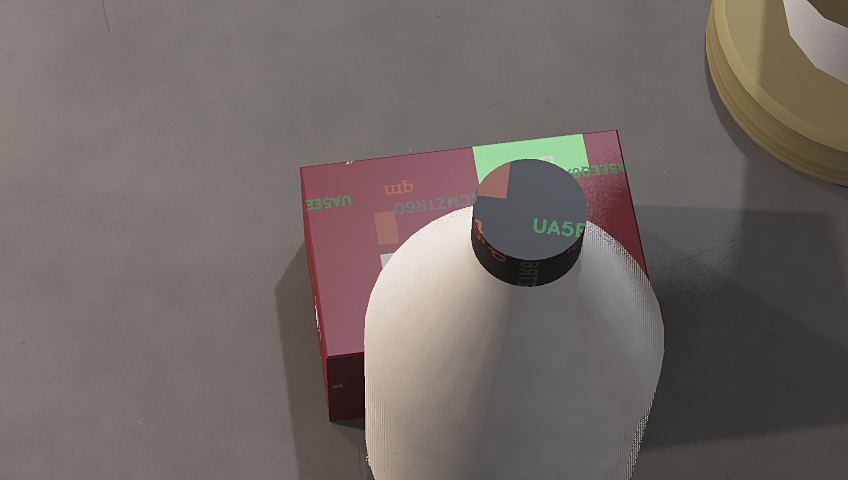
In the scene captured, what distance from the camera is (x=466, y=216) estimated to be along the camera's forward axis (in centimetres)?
63.4

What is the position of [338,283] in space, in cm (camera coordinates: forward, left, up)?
(85.1, 3.2, -1.7)

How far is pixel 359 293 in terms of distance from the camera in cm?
84.9

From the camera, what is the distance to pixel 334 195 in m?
0.868

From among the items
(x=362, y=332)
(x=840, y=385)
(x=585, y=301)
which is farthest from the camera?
(x=840, y=385)

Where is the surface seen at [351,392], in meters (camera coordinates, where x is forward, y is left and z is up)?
(0.869, 0.028, -0.059)

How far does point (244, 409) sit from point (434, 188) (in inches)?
4.66

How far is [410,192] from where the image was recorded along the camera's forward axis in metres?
0.869

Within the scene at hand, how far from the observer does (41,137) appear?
950 mm

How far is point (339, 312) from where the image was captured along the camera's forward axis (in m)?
0.845

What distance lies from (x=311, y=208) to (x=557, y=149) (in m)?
0.099

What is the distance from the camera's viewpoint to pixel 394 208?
86.6cm

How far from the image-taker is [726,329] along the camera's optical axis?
91.5 cm

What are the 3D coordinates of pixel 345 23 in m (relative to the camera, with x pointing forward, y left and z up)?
(0.978, 0.034, 0.094)

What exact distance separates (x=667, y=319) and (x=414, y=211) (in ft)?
0.403

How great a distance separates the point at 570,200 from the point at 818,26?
13.95 inches

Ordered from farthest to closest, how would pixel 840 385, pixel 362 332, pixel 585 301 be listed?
pixel 840 385
pixel 362 332
pixel 585 301

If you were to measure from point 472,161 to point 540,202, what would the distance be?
0.290m

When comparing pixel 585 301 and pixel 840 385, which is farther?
pixel 840 385

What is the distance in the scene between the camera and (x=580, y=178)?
2.865 feet

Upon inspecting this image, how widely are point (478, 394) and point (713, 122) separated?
366 millimetres

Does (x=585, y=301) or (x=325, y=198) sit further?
(x=325, y=198)

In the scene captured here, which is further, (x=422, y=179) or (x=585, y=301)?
(x=422, y=179)
